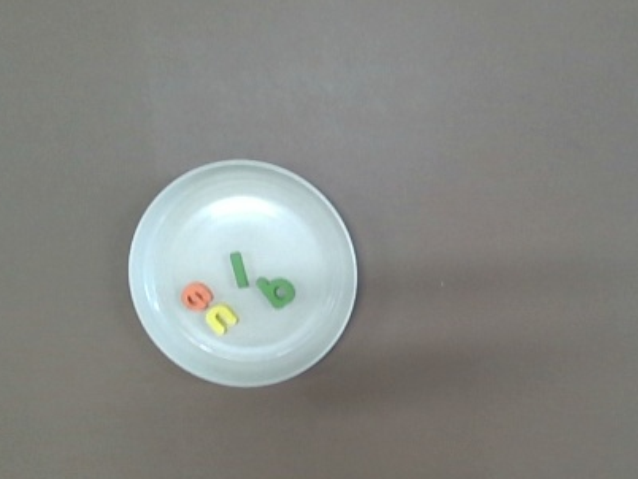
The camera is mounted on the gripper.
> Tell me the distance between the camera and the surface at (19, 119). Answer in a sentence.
The estimated depth of the surface at (19, 119) from the camera is 55.6 centimetres.
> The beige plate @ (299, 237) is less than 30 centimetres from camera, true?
no
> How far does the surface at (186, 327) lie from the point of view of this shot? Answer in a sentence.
The surface at (186, 327) has a depth from the camera of 55.9 centimetres.
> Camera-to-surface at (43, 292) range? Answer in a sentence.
The estimated depth of the surface at (43, 292) from the camera is 57.1 centimetres.
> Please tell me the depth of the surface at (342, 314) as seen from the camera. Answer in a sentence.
Measured from the camera, the surface at (342, 314) is 53.8 centimetres away.
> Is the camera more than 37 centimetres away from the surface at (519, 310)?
yes
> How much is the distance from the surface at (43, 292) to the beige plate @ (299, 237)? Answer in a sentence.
From the surface at (43, 292) to the beige plate @ (299, 237) it is 24.1 centimetres.
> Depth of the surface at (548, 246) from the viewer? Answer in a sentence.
The estimated depth of the surface at (548, 246) from the camera is 54.1 centimetres.
